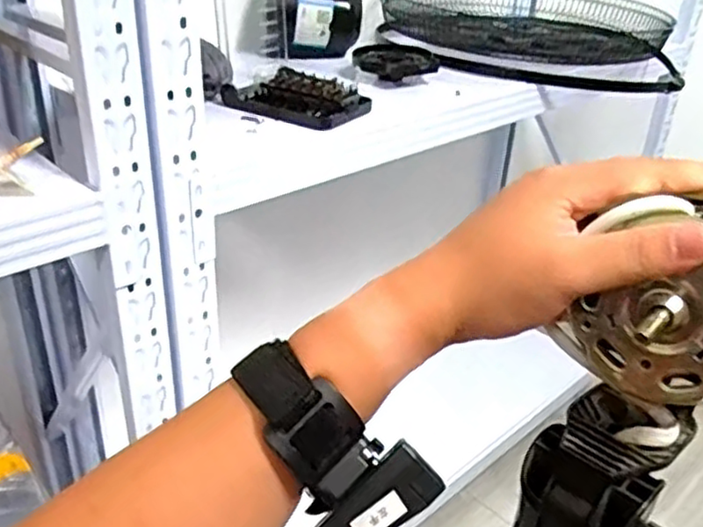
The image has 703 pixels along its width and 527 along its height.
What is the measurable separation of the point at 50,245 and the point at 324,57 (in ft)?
2.119

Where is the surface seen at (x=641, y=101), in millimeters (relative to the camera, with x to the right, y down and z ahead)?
(586, -328, 1387)

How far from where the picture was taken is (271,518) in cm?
29.1

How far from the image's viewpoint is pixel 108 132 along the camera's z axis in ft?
1.960

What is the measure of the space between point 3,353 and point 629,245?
3.128ft

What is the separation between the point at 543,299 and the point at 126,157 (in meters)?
0.446

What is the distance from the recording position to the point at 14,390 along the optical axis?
1.037 metres

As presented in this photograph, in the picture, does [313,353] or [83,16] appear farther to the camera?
[83,16]

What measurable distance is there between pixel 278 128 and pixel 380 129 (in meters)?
0.125

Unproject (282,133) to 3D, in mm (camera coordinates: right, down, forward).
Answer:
(-78, -148, 779)

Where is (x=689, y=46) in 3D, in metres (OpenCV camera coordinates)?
(0.698, -0.449, 1.414)

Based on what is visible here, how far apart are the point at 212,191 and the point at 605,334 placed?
46.9 cm

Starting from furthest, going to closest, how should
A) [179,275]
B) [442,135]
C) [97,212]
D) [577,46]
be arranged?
1. [577,46]
2. [442,135]
3. [179,275]
4. [97,212]

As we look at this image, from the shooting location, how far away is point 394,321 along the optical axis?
30.0 centimetres

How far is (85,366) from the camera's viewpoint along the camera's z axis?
0.864 metres

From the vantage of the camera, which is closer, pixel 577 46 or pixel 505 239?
pixel 505 239

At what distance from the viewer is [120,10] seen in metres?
0.573

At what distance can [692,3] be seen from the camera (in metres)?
1.350

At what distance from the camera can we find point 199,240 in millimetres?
691

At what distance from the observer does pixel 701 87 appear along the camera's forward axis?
147.4 cm

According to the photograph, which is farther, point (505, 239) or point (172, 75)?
point (172, 75)

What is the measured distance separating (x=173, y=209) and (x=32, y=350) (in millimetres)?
501

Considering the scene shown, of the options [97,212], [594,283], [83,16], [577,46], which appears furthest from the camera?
[577,46]
